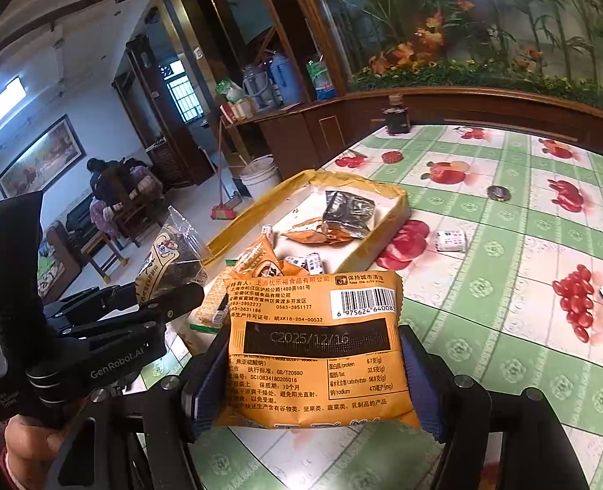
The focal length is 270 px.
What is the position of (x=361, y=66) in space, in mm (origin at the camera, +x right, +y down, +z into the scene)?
(311, -982, 1203)

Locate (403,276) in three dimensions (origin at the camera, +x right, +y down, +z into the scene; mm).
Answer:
(102, 31, 254)

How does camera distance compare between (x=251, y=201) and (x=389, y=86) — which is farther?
(x=251, y=201)

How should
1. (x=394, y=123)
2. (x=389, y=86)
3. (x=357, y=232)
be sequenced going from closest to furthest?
(x=357, y=232) → (x=394, y=123) → (x=389, y=86)

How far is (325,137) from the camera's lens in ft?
4.848

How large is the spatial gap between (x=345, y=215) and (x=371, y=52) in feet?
4.280

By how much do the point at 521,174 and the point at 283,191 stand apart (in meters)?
0.387

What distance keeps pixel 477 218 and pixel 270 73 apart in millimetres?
1673

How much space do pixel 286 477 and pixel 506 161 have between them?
20.57 inches

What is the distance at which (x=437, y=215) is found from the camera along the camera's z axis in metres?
0.304

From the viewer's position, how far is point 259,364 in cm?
9.5

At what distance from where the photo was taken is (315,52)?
128.5cm

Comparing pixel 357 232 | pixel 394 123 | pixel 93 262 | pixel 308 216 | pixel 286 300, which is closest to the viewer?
pixel 286 300

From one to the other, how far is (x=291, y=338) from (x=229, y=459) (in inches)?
6.34

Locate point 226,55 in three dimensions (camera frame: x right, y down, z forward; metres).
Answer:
(-0.628, -1.558, 1.723)

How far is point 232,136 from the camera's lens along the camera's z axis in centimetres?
207.2

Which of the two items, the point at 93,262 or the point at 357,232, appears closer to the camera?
the point at 357,232

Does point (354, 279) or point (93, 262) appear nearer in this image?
point (354, 279)

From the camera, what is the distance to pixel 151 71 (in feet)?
8.520

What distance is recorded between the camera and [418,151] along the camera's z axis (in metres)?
0.455

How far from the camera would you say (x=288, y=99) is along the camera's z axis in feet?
5.004

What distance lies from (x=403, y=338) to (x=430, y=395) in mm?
34

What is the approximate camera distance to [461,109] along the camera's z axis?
934mm
